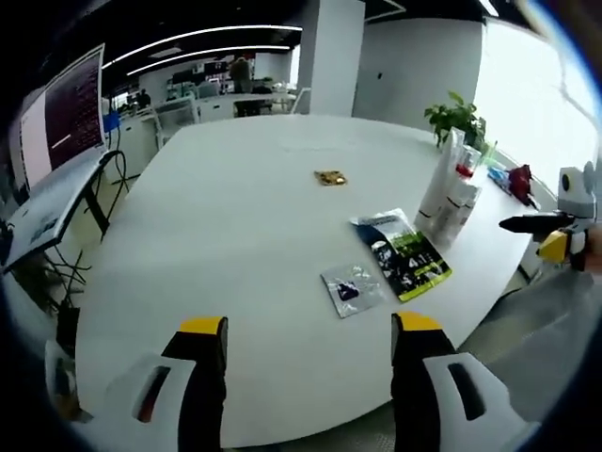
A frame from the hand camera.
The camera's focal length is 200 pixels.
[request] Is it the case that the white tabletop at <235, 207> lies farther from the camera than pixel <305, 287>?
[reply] yes
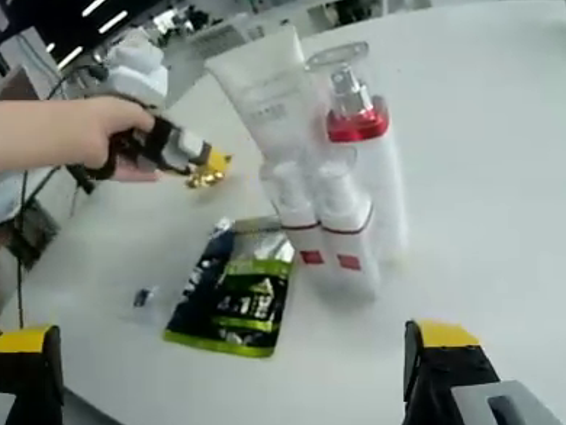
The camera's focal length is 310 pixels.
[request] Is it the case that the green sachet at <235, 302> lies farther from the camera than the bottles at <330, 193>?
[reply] yes
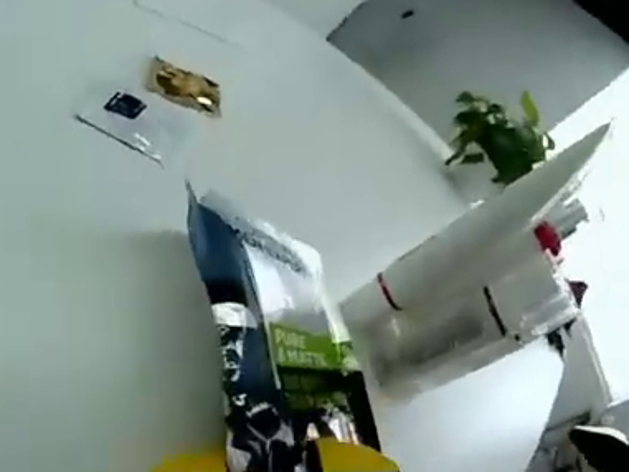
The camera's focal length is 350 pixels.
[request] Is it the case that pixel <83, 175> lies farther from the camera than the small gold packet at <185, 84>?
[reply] no
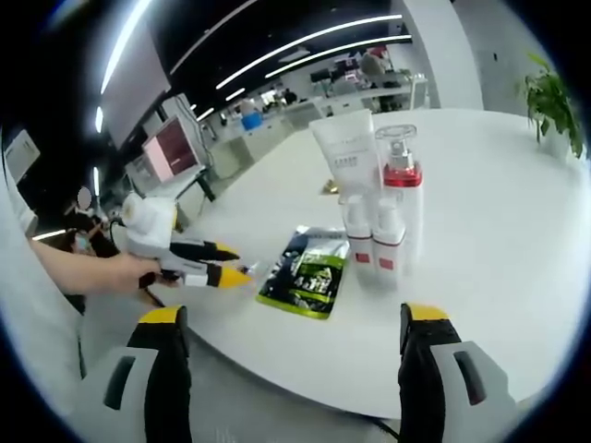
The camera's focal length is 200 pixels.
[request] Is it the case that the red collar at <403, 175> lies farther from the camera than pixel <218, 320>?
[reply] no
